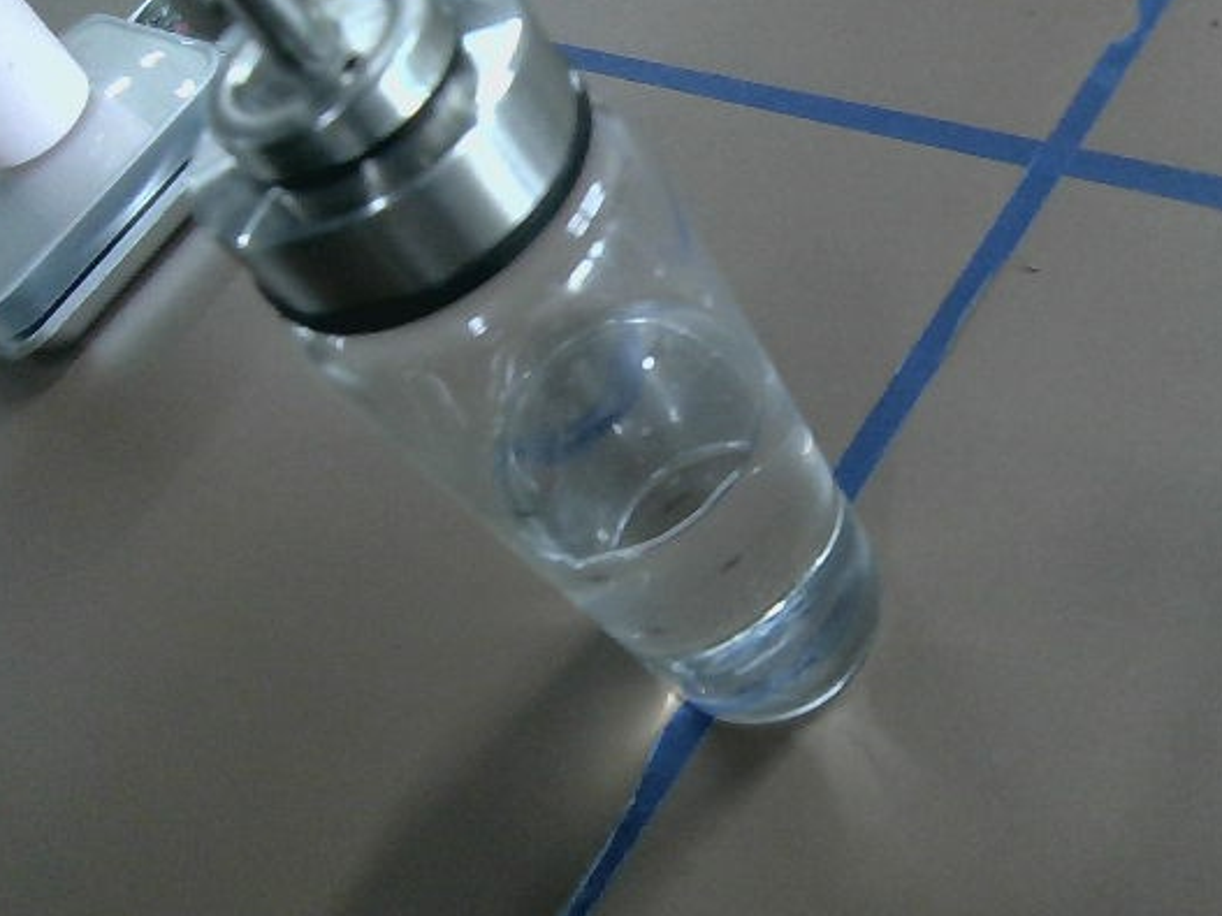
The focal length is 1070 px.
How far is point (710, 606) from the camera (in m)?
0.20
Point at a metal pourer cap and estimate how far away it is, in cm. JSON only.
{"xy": [395, 144], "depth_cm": 12.9}
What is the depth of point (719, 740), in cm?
25.3
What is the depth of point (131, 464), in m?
0.38
